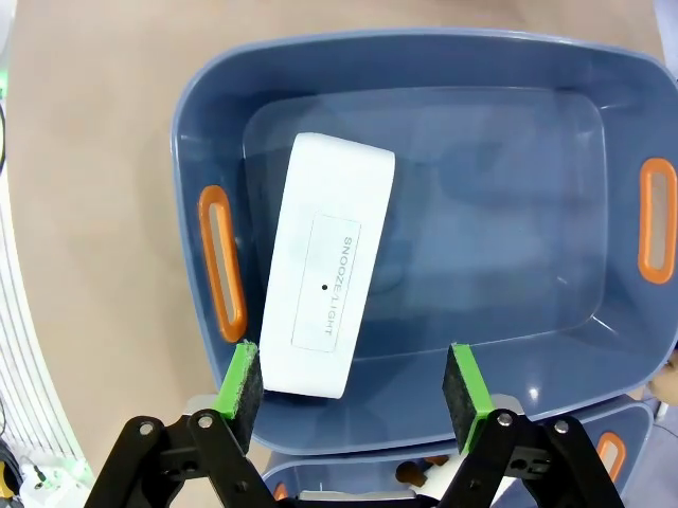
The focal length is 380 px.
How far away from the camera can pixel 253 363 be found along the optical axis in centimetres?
13.1

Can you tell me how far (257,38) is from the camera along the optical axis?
9.02 inches

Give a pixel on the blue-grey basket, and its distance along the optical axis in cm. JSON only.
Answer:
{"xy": [477, 159], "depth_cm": 23.7}

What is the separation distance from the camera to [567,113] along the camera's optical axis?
0.748ft

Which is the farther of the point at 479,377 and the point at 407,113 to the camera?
the point at 407,113

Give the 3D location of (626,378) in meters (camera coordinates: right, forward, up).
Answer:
(0.182, 0.188, -0.075)

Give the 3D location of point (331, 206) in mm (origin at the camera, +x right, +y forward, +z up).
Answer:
(-4, 168, 23)

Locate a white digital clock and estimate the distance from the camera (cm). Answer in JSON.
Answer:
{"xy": [326, 323], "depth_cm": 18.1}

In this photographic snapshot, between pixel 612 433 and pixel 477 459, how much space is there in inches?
10.23

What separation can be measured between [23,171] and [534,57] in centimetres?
38.9

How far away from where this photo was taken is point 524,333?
10.34 inches

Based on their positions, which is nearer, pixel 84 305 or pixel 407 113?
pixel 407 113

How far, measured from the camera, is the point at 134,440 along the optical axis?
0.273ft

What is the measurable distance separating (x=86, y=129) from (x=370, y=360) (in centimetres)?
28.0

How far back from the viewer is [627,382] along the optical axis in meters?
0.184

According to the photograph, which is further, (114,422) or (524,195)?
(114,422)

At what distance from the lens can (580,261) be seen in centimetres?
25.1

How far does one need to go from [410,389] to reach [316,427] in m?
0.064

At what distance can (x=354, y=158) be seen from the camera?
0.548 ft
